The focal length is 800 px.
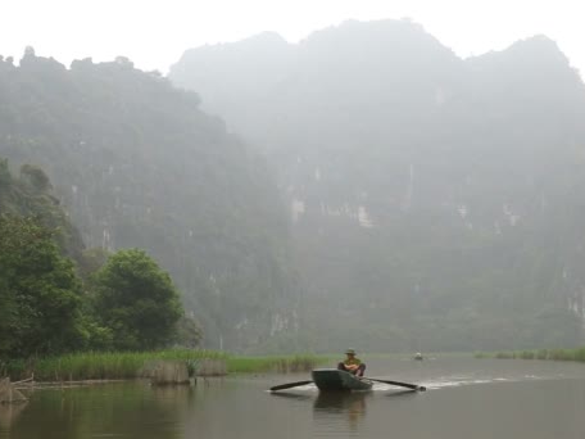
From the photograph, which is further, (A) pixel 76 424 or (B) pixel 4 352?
(B) pixel 4 352

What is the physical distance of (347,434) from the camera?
17.1 m

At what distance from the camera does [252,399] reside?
27563 mm

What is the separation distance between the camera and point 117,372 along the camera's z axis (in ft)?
134

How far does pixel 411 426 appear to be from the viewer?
18.6 m

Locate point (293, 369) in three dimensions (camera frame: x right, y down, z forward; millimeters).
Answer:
(39, 10389, 55655)

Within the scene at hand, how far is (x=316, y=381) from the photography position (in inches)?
1201

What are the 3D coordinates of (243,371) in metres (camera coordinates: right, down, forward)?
(-3.19, 9.80, 51.49)

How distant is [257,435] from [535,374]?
34.3 meters

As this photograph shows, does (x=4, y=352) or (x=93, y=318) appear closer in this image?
(x=4, y=352)

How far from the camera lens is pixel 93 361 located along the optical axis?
1552 inches

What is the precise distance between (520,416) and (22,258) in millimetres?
30010

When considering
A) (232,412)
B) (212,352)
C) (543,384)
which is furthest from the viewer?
(212,352)

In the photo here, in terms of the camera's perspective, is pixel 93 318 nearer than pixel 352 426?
No

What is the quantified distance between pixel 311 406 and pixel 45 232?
26233 mm

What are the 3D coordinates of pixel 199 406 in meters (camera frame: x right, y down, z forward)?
(-2.88, 5.78, 24.69)

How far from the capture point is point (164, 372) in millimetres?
36363

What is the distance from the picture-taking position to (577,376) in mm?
42977

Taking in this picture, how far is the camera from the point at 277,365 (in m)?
55.0

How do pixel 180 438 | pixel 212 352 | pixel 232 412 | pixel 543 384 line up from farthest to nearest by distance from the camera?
pixel 212 352
pixel 543 384
pixel 232 412
pixel 180 438

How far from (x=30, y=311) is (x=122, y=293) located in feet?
55.1

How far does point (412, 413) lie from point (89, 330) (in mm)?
31075

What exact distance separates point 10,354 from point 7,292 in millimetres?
6329
